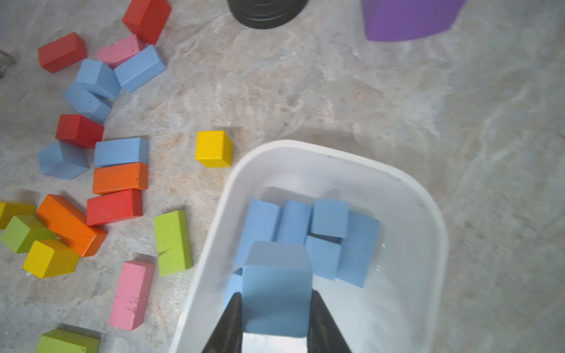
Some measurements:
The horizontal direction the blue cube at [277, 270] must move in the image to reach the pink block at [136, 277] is left.
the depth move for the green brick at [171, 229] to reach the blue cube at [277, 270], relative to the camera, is closer
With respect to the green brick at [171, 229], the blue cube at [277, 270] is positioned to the right in the frame.
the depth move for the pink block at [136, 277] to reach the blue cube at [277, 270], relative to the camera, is closer
